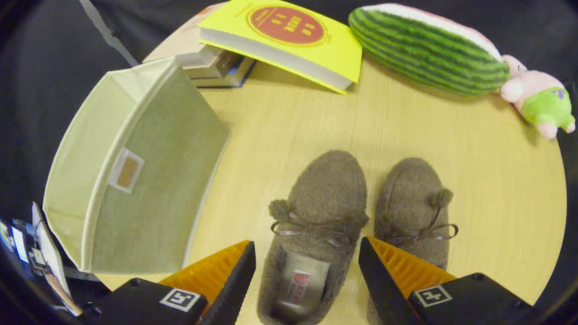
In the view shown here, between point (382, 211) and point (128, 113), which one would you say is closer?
point (382, 211)

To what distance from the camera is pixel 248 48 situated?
29.3cm

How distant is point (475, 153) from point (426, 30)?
0.750 ft

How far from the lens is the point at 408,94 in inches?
12.74

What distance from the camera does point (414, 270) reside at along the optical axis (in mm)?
90

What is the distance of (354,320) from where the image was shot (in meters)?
0.204

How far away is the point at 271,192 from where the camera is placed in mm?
301

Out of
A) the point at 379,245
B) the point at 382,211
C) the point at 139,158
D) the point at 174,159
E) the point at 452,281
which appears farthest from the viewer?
the point at 174,159

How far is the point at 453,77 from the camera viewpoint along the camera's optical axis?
0.248 metres

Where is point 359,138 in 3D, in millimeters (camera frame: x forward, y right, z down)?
(308, 103, -39)

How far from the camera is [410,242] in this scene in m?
0.167

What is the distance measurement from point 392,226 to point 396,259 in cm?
8.8

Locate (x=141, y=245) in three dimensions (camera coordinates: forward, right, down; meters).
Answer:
(0.191, -0.167, 0.106)

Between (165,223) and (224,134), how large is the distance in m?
0.179

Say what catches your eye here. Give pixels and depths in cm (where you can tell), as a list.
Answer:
- storage box [135, 180]: 18.2 cm
- yellow book [286, 38]: 29.8 cm
- small pink plush toy [540, 95]
- watermelon plush [428, 51]: 23.7 cm
- wooden table [472, 146]: 26.2 cm

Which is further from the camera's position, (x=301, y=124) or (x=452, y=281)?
(x=301, y=124)

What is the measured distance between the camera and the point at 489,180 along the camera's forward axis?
23.5cm

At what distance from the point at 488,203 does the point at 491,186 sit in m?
0.033
